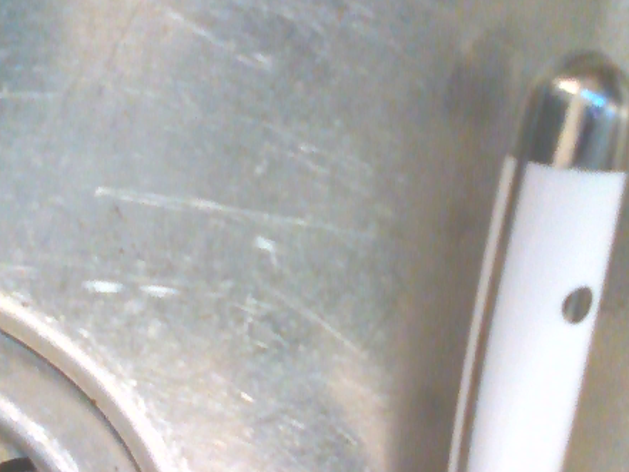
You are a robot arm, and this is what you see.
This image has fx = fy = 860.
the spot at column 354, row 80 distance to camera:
5.2 inches.
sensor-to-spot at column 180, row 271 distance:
5.3 inches.
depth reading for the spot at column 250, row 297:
5.4 inches.
